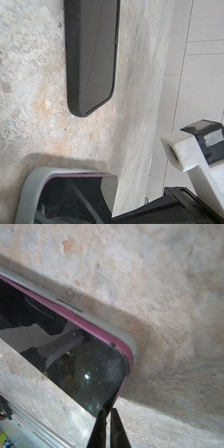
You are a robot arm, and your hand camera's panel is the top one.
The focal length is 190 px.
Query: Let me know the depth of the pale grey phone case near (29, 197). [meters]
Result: approx. 0.093 m
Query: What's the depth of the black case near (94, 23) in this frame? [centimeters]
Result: approx. 13.8 cm
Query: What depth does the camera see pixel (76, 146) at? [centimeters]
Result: approx. 15.7 cm
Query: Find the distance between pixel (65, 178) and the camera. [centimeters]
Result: approx. 12.1 cm
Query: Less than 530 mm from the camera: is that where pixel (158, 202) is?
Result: yes
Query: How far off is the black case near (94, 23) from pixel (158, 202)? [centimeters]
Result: approx. 19.1 cm
